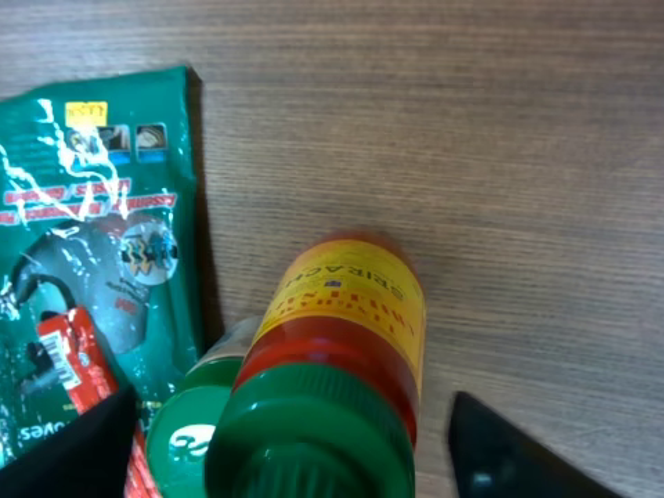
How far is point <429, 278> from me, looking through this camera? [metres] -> 0.228
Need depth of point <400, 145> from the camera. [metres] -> 0.218
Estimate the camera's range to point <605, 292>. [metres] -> 0.220
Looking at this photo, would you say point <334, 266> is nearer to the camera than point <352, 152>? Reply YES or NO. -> YES
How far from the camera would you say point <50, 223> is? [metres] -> 0.217
